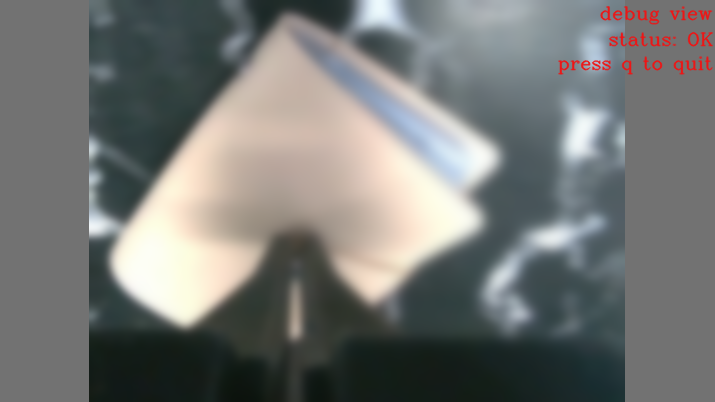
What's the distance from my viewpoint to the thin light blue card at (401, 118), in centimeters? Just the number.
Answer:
13.4
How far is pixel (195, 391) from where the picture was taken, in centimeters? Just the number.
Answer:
3.1
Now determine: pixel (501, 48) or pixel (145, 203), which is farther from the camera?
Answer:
pixel (145, 203)
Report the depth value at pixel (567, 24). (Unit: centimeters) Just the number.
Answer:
12.7
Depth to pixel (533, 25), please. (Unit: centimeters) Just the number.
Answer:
12.7
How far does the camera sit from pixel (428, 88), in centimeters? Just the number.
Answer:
13.8
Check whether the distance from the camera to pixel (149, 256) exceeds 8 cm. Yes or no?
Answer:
Yes.
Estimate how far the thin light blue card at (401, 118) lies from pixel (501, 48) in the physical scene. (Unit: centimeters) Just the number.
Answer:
3.1
